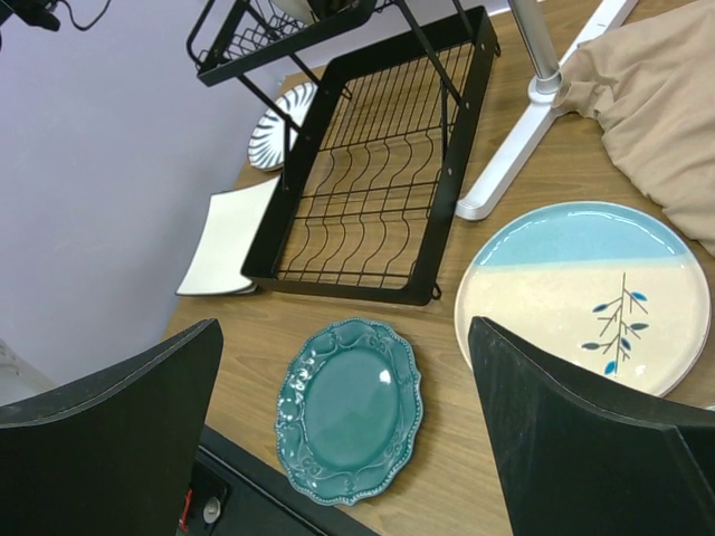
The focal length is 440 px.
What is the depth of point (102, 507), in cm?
8.1
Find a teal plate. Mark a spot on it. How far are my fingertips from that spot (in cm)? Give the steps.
Where the fingertips would meet: at (342, 328), depth ≈ 14.9 cm
Teal plate: at (349, 419), depth ≈ 49.5 cm
Forward = object depth − fingertip depth = 49.5 − 14.9 = 34.6 cm
Right of the fingertips ≈ -0.7 cm
Down from the fingertips ≈ 14.9 cm
Distance = √(forward² + right² + down²) = √(34.6² + (-0.7)² + 14.9²) = 37.7 cm
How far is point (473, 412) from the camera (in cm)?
42.5
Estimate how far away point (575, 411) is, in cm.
7.4
